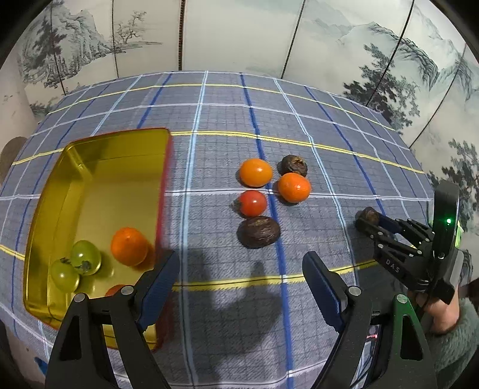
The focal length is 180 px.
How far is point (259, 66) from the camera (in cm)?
69.5
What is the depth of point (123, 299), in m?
0.062
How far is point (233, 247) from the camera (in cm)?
18.6
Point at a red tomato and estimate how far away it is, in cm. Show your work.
Pixel: (253, 201)
Endpoints: (251, 190), (254, 216)
Span in the image = √((254 − 251)² + (216 − 190)²) = 26 px
Actual span ≈ 2.8 cm
Depth = focal length × actual span ÷ span in the image = 180 × 2.8 ÷ 26 = 19.4 cm
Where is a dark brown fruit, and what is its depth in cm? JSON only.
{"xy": [260, 231], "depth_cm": 17.3}
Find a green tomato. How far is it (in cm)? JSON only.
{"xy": [90, 265], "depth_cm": 12.5}
